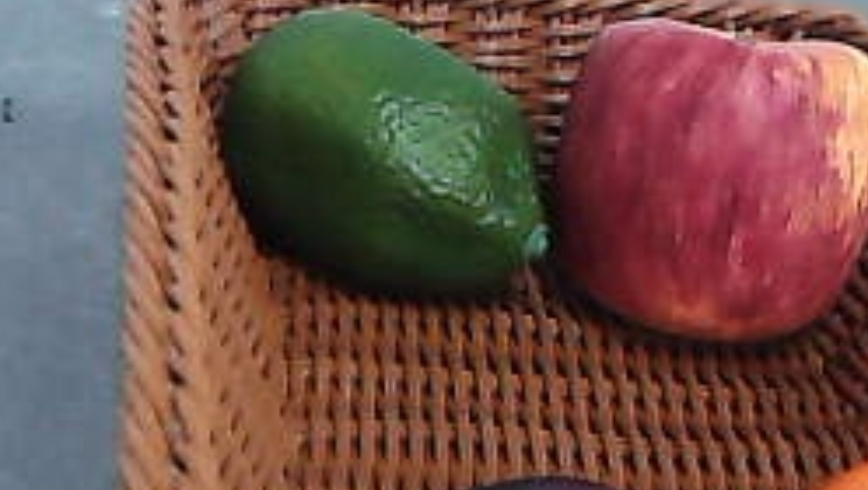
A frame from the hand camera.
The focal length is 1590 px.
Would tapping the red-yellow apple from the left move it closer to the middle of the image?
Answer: no
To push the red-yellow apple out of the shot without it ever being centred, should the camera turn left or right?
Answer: left
